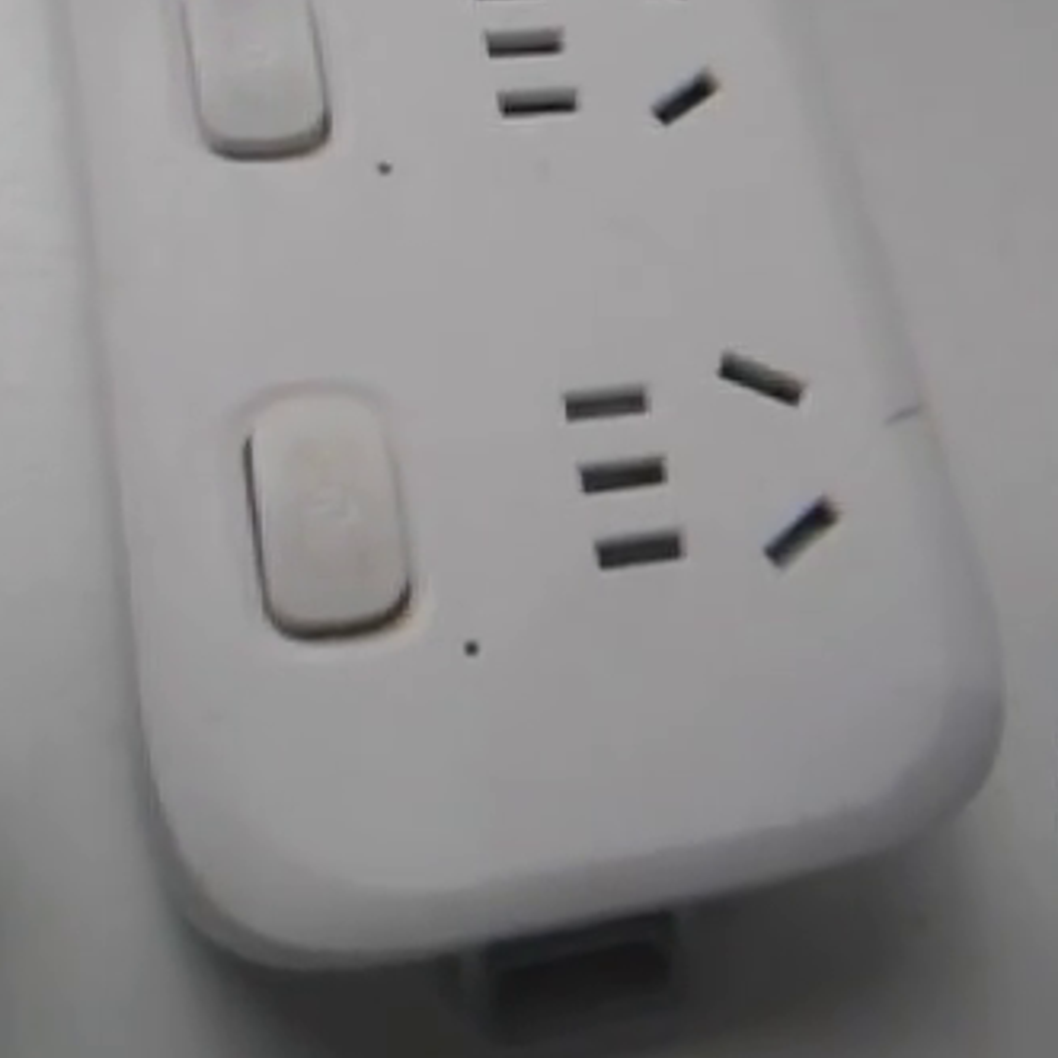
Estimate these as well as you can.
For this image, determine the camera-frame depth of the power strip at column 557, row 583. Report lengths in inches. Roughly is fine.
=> 5 inches
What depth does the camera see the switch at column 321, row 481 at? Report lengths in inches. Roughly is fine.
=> 5 inches
